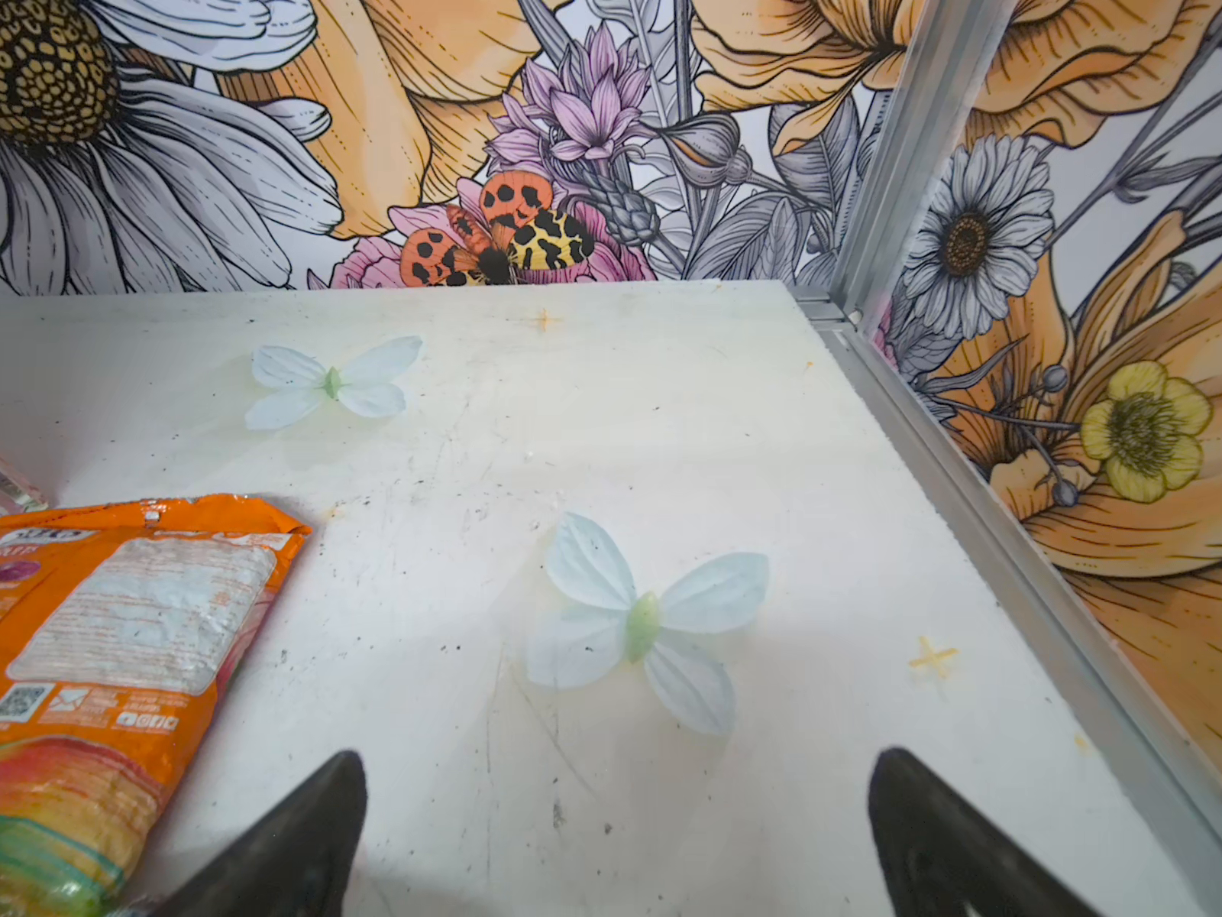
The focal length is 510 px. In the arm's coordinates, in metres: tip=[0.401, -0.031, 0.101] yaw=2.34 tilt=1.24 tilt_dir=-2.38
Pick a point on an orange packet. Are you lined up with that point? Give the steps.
Orange packet: at (76, 641)
Going straight down, the gripper lands at: (614, 875)
Gap right in the image ~ -0.185 m
Gap up in the image ~ 0.054 m
Image right, in the arm's axes = (cos(yaw), sin(yaw)) = (cos(2.34), sin(2.34)) = (-0.696, 0.718)
Image up, in the arm's axes = (-sin(yaw), cos(yaw)) = (-0.718, -0.696)
Move = gap right * image right + gap up * image up = -0.185 * (-0.696, 0.718) + 0.054 * (-0.718, -0.696) = (0.090, -0.170) m
New position = tip + move = (0.401, -0.031) + (0.090, -0.170) = (0.491, -0.201) m
Distance to move = sqrt(0.090**2 + (-0.170)**2) = 0.192 m
Lined up (within 0.02 m)? 0.192 >= 0.02, so no
